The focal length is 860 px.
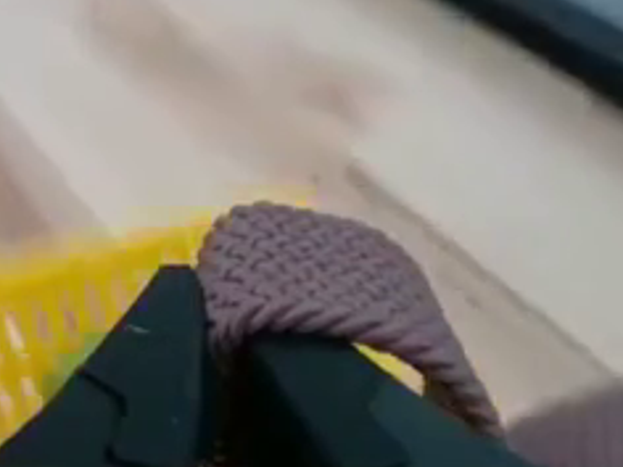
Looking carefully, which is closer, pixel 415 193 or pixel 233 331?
pixel 233 331

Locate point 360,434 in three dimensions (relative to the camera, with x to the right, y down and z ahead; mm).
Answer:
(3, 15, 69)

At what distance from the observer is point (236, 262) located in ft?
0.320

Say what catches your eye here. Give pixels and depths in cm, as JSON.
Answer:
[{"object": "brown strip", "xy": [344, 299], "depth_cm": 9.3}]

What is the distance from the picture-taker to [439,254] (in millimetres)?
298

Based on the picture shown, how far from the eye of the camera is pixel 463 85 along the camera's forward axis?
35.9 centimetres

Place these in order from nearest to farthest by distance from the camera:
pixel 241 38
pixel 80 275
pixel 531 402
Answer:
pixel 80 275
pixel 531 402
pixel 241 38

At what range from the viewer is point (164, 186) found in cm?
31.6

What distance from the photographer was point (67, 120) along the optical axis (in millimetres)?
340

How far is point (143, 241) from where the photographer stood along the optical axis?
0.217 metres

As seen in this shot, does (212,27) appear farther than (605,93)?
Yes

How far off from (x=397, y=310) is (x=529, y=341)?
0.191m

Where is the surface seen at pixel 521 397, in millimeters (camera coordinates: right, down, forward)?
(56, 45, 263)

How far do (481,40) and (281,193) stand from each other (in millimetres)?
123

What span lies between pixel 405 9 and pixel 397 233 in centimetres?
13.8

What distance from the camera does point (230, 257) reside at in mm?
98

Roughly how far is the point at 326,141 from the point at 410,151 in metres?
0.031

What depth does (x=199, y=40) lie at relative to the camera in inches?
14.91
